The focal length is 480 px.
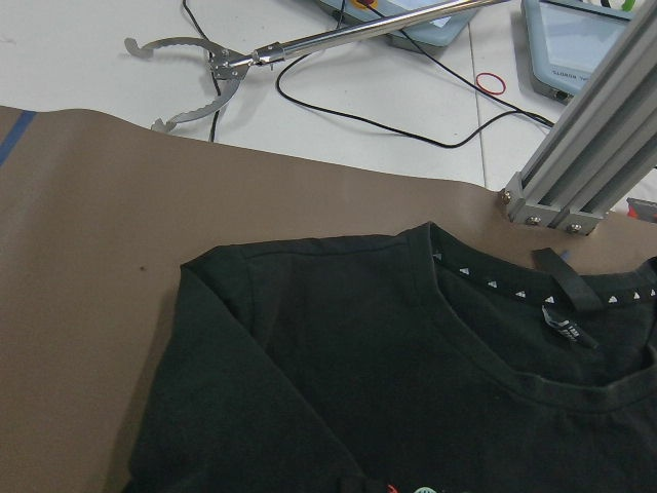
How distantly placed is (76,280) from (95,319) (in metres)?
0.031

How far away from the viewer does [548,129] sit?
595mm

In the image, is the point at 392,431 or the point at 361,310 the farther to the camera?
the point at 361,310

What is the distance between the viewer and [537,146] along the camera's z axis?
57.6 cm

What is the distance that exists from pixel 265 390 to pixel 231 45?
1.610ft

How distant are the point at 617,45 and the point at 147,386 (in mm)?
322

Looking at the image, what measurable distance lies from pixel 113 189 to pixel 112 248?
4.8 cm

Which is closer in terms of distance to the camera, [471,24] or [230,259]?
[230,259]

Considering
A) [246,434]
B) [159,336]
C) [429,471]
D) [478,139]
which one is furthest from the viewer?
[478,139]

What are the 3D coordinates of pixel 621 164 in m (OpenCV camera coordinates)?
(0.186, -0.054, 0.302)

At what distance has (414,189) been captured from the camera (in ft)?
1.206

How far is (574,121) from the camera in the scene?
298 mm

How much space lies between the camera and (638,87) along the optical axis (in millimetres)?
261

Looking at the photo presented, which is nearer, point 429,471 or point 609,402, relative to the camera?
point 429,471

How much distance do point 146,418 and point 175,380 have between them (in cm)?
2.3

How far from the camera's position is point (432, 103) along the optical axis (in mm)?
590

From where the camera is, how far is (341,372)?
28.1cm

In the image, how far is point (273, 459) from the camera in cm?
21.5

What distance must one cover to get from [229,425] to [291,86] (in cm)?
44.2

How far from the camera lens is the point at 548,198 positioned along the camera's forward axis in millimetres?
338

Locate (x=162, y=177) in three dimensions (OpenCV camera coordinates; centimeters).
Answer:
(-11.9, -5.2, 34.2)

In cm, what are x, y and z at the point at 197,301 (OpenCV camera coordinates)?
(-7.5, 3.0, 27.1)

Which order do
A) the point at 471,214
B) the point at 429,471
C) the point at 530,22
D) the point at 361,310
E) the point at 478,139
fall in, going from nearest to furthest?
the point at 429,471 → the point at 361,310 → the point at 471,214 → the point at 478,139 → the point at 530,22
